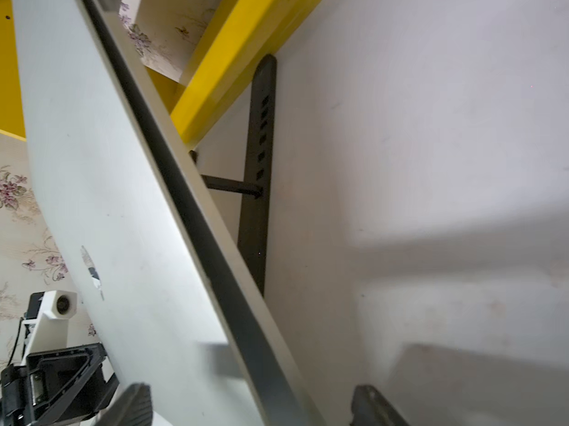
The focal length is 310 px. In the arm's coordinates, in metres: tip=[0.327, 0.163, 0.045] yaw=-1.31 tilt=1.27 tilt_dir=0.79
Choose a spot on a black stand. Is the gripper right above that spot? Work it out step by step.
Black stand: at (255, 185)
Going straight down, the gripper lands at: (246, 401)
Offset right in the picture ≈ -0.050 m (measured in the arm's xy plane; from this camera angle, the point appears right of the landing spot)
Offset up in the picture ≈ 0.120 m
Picture right, in the arm's axes = (cos(yaw), sin(yaw)) = (cos(-1.31), sin(-1.31)) = (0.258, -0.966)
Picture up, in the arm's axes = (-sin(yaw), cos(yaw)) = (0.966, 0.258)
Move = offset right × picture right + offset up × picture up = -0.050 × (0.258, -0.966) + 0.120 × (0.966, 0.258) = (0.103, 0.079) m
Goal = tip + move = (0.327, 0.163) + (0.103, 0.079) = (0.430, 0.242) m
Length of the move = √(0.103² + 0.079²) = 0.130 m
Lined up (within 0.02 m)? 0.130 ≥ 0.02, so no
